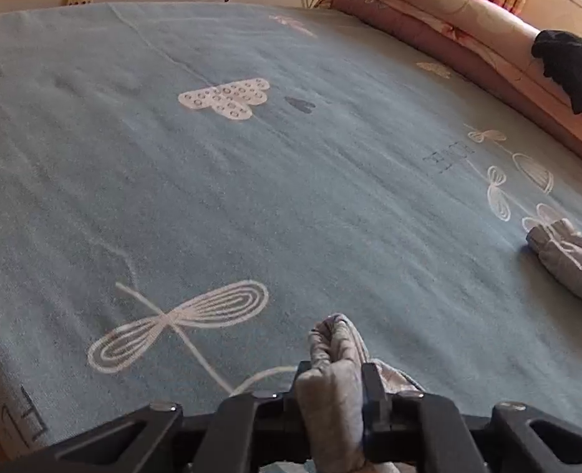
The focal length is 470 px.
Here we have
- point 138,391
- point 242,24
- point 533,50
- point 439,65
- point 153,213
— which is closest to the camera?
point 138,391

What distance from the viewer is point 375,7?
1062 mm

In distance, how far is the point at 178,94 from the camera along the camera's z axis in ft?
1.58

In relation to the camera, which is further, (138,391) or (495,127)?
(495,127)

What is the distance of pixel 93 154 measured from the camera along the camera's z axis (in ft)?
1.19

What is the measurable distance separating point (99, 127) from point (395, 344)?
31.6 centimetres

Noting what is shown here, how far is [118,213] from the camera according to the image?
325 millimetres

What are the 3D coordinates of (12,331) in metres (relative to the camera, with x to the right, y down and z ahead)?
(-0.161, 0.051, 0.228)

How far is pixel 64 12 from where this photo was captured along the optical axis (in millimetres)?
560

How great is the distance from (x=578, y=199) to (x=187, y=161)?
635 mm

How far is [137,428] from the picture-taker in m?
0.08

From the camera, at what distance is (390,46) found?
3.164ft

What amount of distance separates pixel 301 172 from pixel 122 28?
366mm

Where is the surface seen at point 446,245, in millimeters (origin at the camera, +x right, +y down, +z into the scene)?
(148, 8, 424)

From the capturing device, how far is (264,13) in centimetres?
84.1

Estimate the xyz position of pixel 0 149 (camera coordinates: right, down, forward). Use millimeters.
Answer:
(-247, -76, 333)

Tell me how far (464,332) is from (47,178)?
349mm

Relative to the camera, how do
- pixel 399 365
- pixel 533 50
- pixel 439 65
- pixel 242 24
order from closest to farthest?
pixel 399 365, pixel 242 24, pixel 533 50, pixel 439 65

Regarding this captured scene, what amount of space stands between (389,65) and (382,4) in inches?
13.92

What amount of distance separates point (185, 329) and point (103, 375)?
0.06 meters

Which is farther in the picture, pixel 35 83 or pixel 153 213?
pixel 35 83

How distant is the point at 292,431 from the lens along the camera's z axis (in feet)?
0.31

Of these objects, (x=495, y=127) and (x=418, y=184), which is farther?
(x=495, y=127)
